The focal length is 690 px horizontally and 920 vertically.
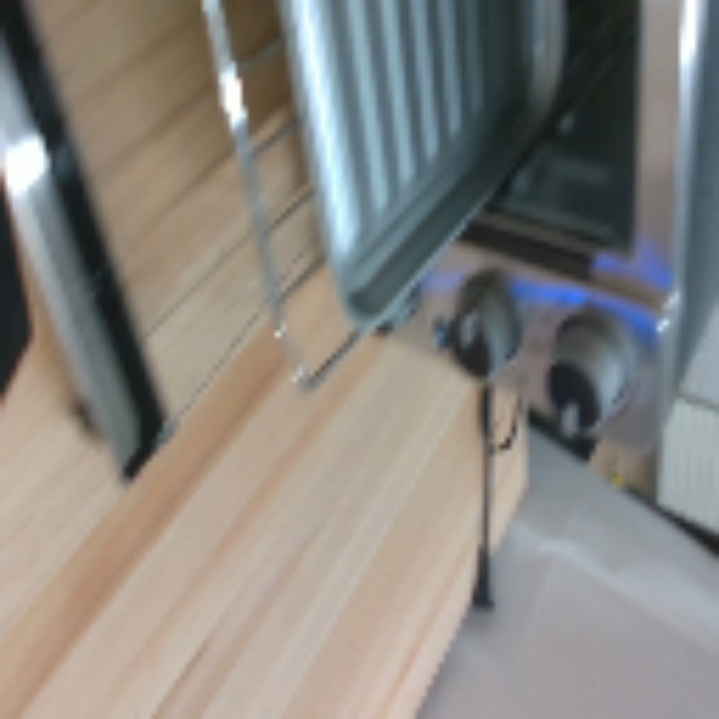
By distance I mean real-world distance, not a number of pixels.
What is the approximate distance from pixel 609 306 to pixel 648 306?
1.9cm

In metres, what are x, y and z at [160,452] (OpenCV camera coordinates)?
(-0.109, 0.039, 0.379)

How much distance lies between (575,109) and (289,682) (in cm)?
35.4

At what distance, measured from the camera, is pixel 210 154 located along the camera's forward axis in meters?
0.368

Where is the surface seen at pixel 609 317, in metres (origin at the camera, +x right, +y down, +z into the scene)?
(0.127, -0.015, 0.355)

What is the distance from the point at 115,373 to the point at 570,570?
24.63 inches

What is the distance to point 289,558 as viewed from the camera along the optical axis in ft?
1.591

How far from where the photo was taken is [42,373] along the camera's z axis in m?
0.317

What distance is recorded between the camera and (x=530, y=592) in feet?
2.570

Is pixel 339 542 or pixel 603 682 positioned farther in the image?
pixel 603 682

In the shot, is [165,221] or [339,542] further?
[339,542]

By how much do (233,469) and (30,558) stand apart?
0.125 metres

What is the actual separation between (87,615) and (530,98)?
0.326 m

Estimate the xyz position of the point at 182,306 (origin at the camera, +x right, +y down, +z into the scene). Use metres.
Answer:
(-0.095, -0.021, 0.371)

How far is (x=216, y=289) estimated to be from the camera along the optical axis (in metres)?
0.387

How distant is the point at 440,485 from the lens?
64.9cm

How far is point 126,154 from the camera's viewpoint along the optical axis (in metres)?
0.329

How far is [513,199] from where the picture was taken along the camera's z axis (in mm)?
390

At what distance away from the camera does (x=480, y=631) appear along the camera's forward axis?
76.0 cm

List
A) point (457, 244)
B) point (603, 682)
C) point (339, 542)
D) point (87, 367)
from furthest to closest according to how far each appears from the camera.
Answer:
point (603, 682), point (339, 542), point (457, 244), point (87, 367)

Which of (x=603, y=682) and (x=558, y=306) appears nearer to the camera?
(x=558, y=306)

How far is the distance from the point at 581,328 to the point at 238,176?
0.636 ft

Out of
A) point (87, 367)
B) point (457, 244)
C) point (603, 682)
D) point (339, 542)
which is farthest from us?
point (603, 682)
